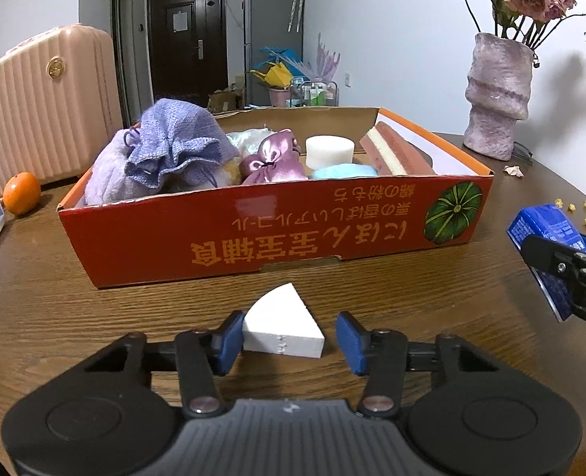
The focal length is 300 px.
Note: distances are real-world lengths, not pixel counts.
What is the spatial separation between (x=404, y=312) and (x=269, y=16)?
297.9cm

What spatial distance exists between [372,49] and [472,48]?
2.427 feet

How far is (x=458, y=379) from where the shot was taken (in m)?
0.062

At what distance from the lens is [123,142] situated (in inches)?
7.13

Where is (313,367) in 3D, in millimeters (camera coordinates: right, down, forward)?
(11, 70, 150)

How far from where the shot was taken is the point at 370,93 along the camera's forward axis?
139.4cm

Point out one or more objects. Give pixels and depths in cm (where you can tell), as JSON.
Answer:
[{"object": "white wedge-shaped sponge", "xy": [282, 324], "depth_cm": 14.9}, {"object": "red cardboard box", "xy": [278, 233], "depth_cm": 19.0}, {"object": "pink suitcase", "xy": [43, 110]}]

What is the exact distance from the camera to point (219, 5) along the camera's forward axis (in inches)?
130.00

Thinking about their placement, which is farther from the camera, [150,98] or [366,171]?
[150,98]

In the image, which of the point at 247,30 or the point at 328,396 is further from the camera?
the point at 247,30

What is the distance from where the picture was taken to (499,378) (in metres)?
0.058

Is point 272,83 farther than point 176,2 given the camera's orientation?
No

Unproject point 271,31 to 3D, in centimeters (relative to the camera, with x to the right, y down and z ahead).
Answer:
(-20.5, -196.6, 233.0)

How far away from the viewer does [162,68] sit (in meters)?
3.678

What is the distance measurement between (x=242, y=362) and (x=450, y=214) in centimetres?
18.6

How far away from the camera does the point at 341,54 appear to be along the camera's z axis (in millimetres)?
1652

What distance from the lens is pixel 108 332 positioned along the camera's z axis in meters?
0.160

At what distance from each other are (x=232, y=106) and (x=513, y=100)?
391.8 centimetres
